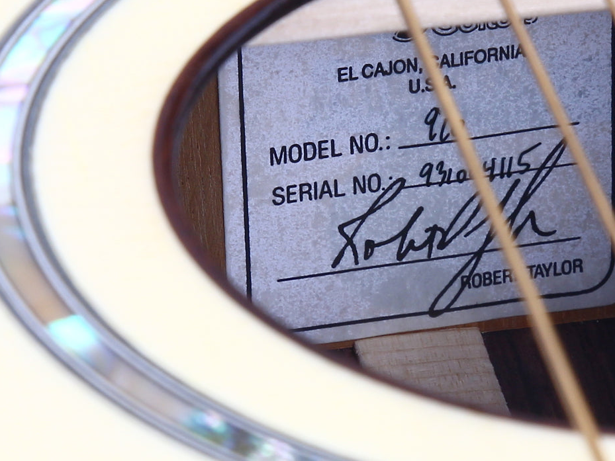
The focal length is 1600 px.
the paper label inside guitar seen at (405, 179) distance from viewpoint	217 millimetres
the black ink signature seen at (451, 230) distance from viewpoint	221 millimetres
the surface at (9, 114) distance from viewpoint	137 millimetres
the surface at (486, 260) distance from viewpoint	223 millimetres
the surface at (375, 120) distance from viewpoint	213 millimetres
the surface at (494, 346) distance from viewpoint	226 millimetres
